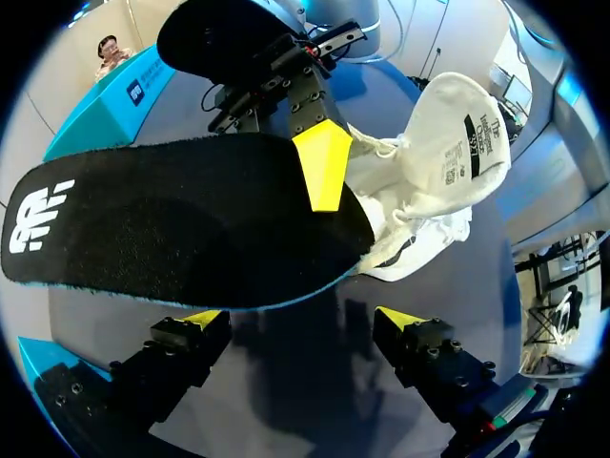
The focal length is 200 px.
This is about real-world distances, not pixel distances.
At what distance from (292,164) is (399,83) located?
0.471 meters

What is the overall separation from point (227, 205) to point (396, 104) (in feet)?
1.282

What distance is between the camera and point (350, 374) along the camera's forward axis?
15.6 centimetres

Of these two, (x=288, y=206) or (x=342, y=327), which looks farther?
(x=342, y=327)

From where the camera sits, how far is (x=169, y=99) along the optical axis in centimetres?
30.9

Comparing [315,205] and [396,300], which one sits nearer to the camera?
[315,205]

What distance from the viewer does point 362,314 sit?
0.177 metres

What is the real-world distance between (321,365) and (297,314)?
57 millimetres

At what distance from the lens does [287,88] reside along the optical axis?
0.284 ft

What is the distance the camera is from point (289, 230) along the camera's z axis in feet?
0.253

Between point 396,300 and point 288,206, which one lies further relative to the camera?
point 396,300

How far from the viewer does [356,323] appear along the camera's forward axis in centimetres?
17.4

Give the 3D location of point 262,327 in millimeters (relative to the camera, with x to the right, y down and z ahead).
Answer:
(-38, 88, 172)

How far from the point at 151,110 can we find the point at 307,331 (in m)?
0.538

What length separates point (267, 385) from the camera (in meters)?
0.151

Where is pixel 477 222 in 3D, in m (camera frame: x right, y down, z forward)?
(0.255, -0.015, 0.214)

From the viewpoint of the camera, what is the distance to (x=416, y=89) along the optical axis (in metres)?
0.335
